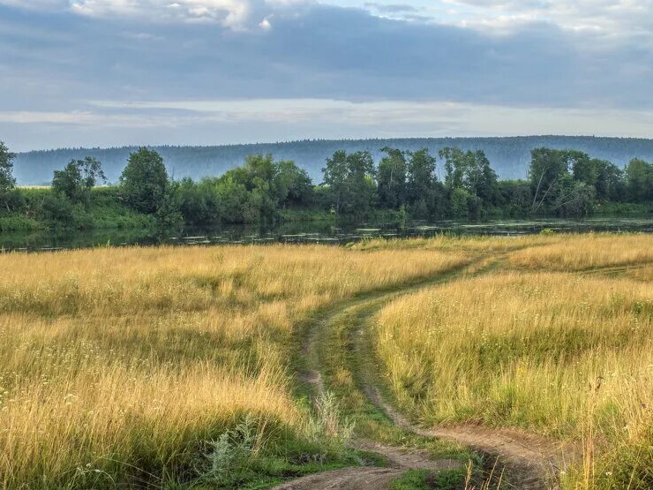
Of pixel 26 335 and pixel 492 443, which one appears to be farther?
pixel 26 335

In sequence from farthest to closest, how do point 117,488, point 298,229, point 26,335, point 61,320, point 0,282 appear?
point 298,229, point 0,282, point 61,320, point 26,335, point 117,488

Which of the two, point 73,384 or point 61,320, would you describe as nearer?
point 73,384

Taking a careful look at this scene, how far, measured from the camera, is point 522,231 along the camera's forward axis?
205ft

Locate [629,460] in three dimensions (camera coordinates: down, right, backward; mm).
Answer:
(1555, 2189, -4713)

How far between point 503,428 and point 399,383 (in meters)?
3.46

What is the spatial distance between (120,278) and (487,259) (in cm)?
1603

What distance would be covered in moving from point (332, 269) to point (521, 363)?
1359cm

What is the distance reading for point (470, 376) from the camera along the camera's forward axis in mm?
11278

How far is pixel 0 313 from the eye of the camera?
16.9 metres

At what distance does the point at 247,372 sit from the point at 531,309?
6.32 m

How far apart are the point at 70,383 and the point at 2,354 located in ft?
11.7

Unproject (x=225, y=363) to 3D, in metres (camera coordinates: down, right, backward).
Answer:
(2.25, -1.90, -12.80)

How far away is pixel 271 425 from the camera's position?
728 cm

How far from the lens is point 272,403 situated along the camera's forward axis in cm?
812

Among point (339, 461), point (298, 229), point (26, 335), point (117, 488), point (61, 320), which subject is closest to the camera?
point (117, 488)

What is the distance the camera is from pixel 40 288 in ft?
62.5

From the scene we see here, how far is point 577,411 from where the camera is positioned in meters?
7.56

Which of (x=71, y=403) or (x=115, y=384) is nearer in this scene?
(x=71, y=403)

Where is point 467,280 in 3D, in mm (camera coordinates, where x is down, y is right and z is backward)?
(1174, 4664, -21999)

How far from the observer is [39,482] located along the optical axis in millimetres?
5458

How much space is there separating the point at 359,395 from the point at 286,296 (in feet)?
28.3

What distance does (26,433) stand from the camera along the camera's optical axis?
5831 millimetres
